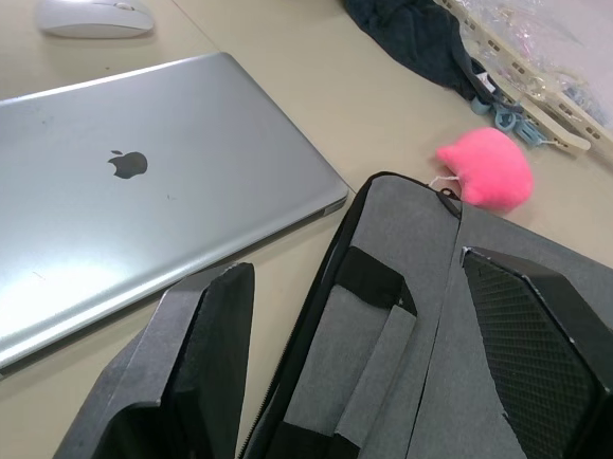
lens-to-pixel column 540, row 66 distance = 550mm
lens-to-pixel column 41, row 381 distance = 256mm
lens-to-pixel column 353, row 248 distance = 328mm
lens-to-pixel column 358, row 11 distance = 571mm
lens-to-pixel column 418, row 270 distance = 330mm
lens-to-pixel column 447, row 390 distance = 280mm
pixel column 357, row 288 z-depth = 306mm
